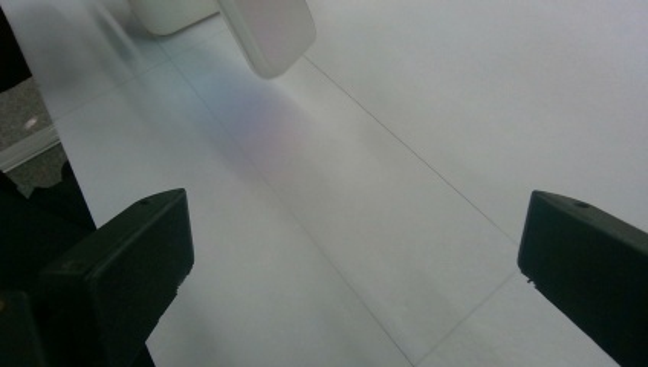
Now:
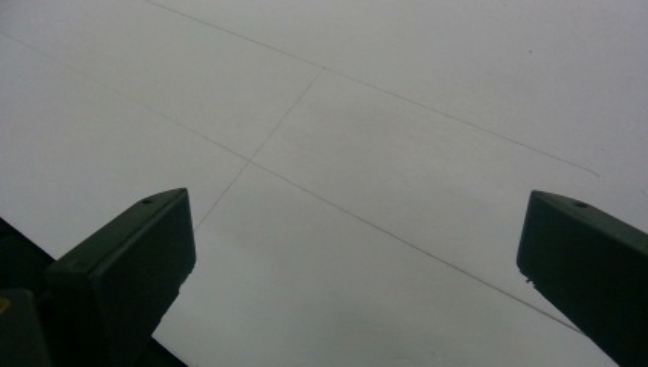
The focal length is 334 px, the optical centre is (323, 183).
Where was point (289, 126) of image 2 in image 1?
[471, 330]
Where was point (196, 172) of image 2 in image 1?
[345, 350]
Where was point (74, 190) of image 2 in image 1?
[207, 312]
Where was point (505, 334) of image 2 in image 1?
out of view
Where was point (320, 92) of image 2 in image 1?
[519, 291]
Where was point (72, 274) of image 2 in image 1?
on the gripper
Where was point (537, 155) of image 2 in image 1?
out of view
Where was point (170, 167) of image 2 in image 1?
[316, 328]
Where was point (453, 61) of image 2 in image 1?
out of view
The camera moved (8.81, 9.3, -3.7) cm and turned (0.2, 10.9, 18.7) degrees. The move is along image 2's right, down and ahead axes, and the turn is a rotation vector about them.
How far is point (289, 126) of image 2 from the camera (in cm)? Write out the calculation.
Same point in image 1: (471, 330)
Lens distortion: small
Corrected for the turn = (471, 330) rotated by (-0.2, -10.9, -18.7) degrees = (437, 279)
Parallax in y = 279 - 126 = 153 px
Pixels from centre = 279 - 183 = 96 px
Depth = (focal length · move down - pixels from centre · move ahead) / parallax = (334 · 9.3 - 96 · (-3.7)) / 153 = (3106.2 - (-355.2)) / 153 = 3461.4 / 153 = 22.6 cm
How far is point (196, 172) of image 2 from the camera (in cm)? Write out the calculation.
Same point in image 1: (345, 350)
Lens distortion: small
Corrected for the turn = (345, 350) rotated by (-0.2, -10.9, -18.7) degrees = (335, 344)
Parallax in y = 344 - 172 = 172 px
Pixels from centre = 344 - 183 = 161 px
Depth = (focal length · move down - pixels from centre · move ahead) / parallax = (334 · 9.3 - 161 · (-3.7)) / 172 = (3106.2 - (-595.7)) / 172 = 3701.9 / 172 = 21.5 cm
